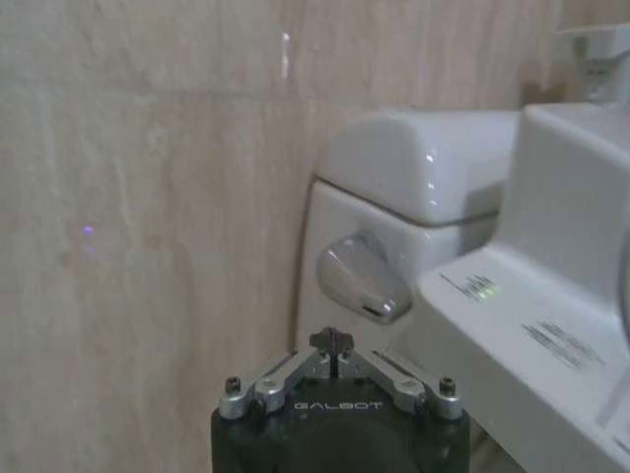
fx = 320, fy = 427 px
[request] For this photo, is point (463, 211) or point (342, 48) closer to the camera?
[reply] point (463, 211)
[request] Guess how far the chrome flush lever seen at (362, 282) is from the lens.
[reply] about 0.236 m
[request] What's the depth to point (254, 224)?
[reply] about 0.346 m
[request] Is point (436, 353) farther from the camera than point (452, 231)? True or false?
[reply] false
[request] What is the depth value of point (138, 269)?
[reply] about 0.283 m
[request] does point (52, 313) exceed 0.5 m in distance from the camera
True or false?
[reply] false
